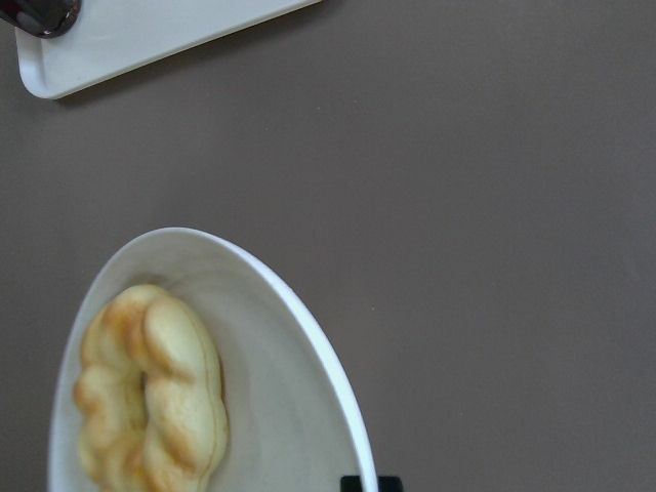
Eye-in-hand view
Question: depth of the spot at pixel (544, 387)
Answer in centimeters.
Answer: Approx. 28.3 cm.

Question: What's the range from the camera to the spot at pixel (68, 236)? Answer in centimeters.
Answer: Approx. 39.6 cm.

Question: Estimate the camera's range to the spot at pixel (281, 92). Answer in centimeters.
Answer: Approx. 34.3 cm.

